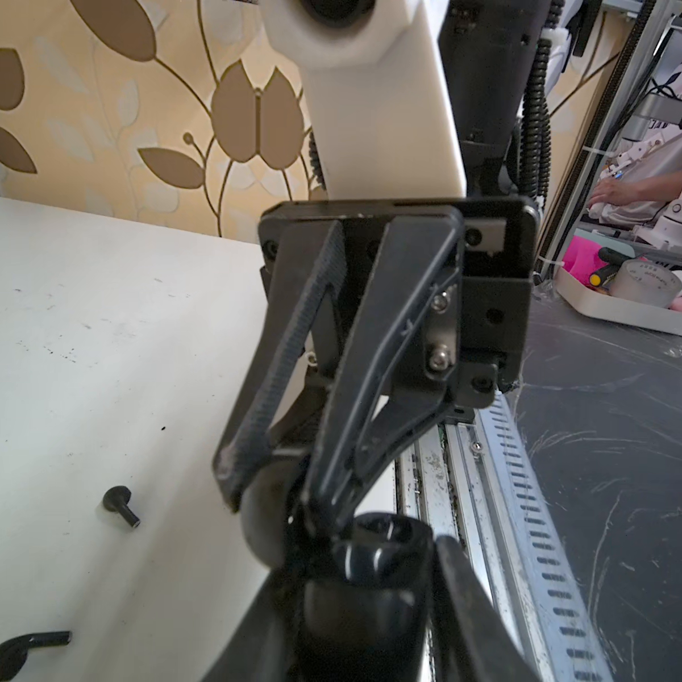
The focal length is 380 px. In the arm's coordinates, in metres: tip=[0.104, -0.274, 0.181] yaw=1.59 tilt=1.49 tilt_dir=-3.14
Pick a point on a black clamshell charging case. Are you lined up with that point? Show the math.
Black clamshell charging case: pixel (372, 567)
Spot straight below the gripper: (371, 560)
Offset right in the image: about -0.003 m
Offset up in the image: about -0.013 m
Image right, in the arm's axes = (cos(yaw), sin(yaw)) = (cos(1.59), sin(1.59)) = (-0.019, 1.000)
Image up, in the arm's axes = (-sin(yaw), cos(yaw)) = (-1.000, -0.019)
Move = offset right * image right + offset up * image up = -0.003 * (-0.019, 1.000) + (-0.013) * (-1.000, -0.019) = (0.013, -0.003) m
Target = tip + move = (0.104, -0.274) + (0.013, -0.003) = (0.117, -0.277) m
Distance to move = sqrt(0.013^2 + (-0.003)^2) = 0.013 m
Lined up (within 0.02 m)? 0.013 < 0.02, so yes
